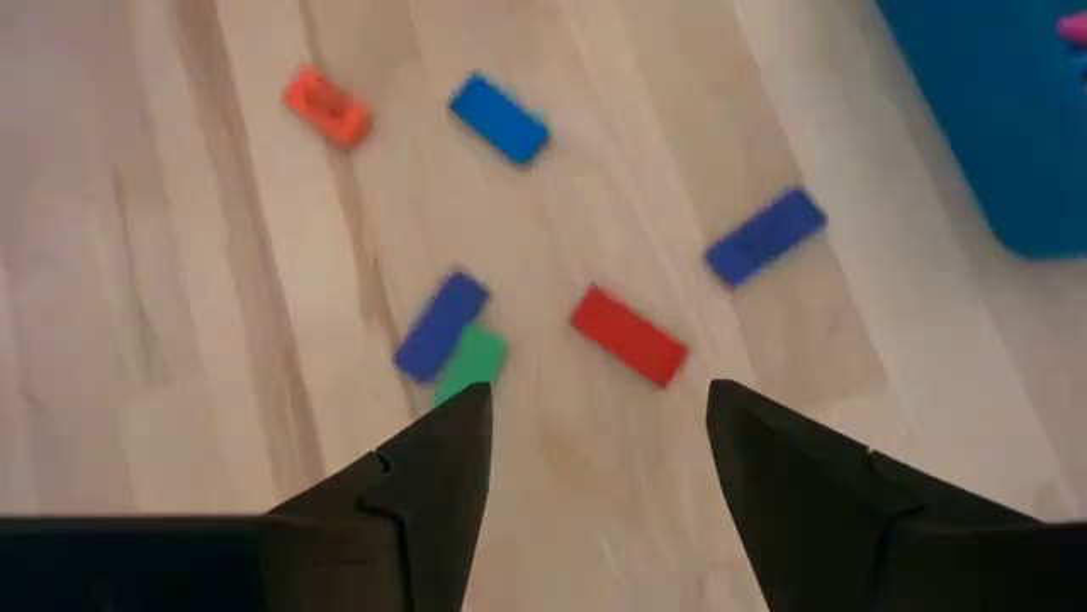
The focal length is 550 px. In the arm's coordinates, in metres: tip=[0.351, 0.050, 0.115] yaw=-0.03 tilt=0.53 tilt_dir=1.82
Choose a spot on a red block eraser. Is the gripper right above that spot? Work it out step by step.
Red block eraser: at (651, 351)
Spot straight below the gripper: (618, 396)
Offset right in the picture ≈ 0.014 m
Offset up in the picture ≈ 0.018 m
Picture right, in the arm's axes = (cos(yaw), sin(yaw)) = (cos(-0.03), sin(-0.03)) = (1.000, -0.030)
Picture up, in the arm's axes = (-sin(yaw), cos(yaw)) = (0.030, 1.000)
Move = offset right × picture right + offset up × picture up = 0.014 × (1.000, -0.030) + 0.018 × (0.030, 1.000) = (0.015, 0.018) m
Goal = tip + move = (0.351, 0.050) + (0.015, 0.018) = (0.366, 0.068) m
Distance to move = √(0.015² + 0.018²) = 0.023 m
Lined up (within 0.02 m)? 0.023 ≥ 0.02, so no
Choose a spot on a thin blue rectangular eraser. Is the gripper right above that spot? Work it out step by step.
Thin blue rectangular eraser: at (512, 128)
Spot straight below the gripper: (618, 396)
Offset right in the picture ≈ -0.044 m
Offset up in the picture ≈ 0.117 m
Picture right, in the arm's axes = (cos(yaw), sin(yaw)) = (cos(-0.03), sin(-0.03)) = (1.000, -0.030)
Picture up, in the arm's axes = (-sin(yaw), cos(yaw)) = (0.030, 1.000)
Move = offset right × picture right + offset up × picture up = -0.044 × (1.000, -0.030) + 0.117 × (0.030, 1.000) = (-0.040, 0.118) m
Goal = tip + move = (0.351, 0.050) + (-0.040, 0.118) = (0.311, 0.168) m
Distance to move = √((-0.040)² + 0.118²) = 0.125 m
Lined up (within 0.02 m)? 0.125 ≥ 0.02, so no
